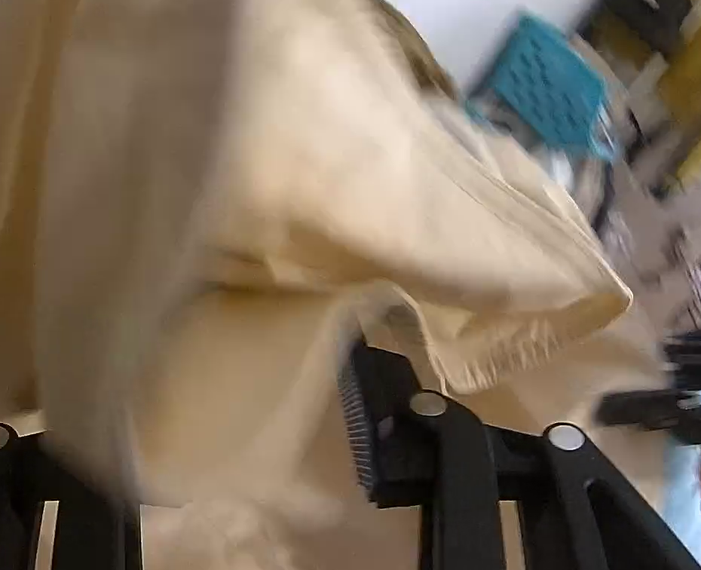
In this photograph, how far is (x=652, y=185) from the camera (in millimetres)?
1140

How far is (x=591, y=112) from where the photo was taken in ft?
2.37

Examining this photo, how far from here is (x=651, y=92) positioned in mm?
900

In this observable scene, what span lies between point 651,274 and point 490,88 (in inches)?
56.41

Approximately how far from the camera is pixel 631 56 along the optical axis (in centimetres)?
91.1

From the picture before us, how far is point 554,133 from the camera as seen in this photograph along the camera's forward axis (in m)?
0.81

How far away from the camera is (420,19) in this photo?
55.6cm

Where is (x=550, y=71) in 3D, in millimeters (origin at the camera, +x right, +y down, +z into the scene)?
(384, -369, 740)

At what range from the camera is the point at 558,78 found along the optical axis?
737mm

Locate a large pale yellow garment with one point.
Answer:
(127, 167)

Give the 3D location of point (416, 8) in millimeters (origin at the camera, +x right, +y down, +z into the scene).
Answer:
(99, -355, 533)

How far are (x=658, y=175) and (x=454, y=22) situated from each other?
0.88m

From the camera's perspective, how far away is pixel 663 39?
2.538ft

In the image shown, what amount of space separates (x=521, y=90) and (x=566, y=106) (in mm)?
99

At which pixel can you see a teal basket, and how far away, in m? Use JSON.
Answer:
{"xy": [542, 92], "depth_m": 0.773}
